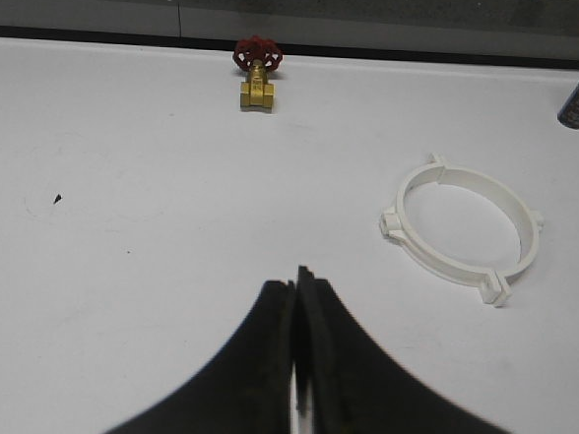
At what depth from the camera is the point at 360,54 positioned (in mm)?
588

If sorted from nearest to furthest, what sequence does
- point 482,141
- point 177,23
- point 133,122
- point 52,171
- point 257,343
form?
point 257,343 → point 52,171 → point 133,122 → point 482,141 → point 177,23

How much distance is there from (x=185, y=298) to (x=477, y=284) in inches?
9.05

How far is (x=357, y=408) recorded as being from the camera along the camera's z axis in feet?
0.22

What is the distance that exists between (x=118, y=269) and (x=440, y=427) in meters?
0.34

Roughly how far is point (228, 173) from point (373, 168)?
140 millimetres

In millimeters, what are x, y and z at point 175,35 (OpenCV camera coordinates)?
(-132, -211, 560)

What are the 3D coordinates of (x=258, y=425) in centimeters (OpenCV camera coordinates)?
(-0.4, 2.7, 6.3)

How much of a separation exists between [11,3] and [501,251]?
1.828 feet

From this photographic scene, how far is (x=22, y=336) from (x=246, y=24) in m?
0.39

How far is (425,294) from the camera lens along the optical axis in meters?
0.39

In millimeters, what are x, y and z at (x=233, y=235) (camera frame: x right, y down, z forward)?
(-46, 16, 403)

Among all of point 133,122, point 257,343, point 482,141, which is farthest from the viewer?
point 482,141

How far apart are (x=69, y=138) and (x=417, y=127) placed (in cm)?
34.8

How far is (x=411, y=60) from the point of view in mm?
595

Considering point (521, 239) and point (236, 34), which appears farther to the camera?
point (236, 34)

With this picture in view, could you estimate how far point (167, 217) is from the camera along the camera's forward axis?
1.339 ft

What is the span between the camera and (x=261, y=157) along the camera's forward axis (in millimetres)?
464

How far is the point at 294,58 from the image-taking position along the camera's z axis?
22.44 inches

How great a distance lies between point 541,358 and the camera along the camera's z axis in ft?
1.18

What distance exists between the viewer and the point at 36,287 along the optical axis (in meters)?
0.36

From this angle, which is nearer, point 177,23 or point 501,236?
point 501,236
